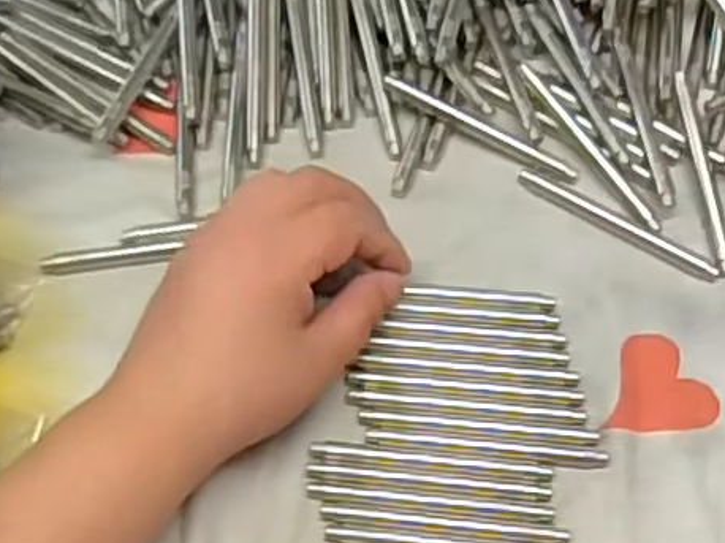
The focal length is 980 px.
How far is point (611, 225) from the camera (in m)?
0.416
